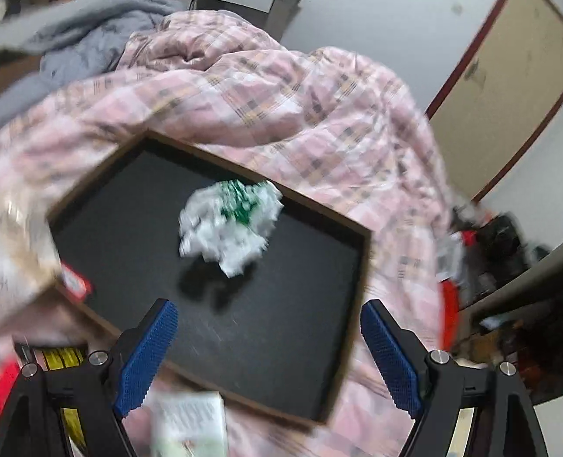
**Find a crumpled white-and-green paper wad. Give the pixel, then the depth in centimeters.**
232,225, 20.3 centimeters

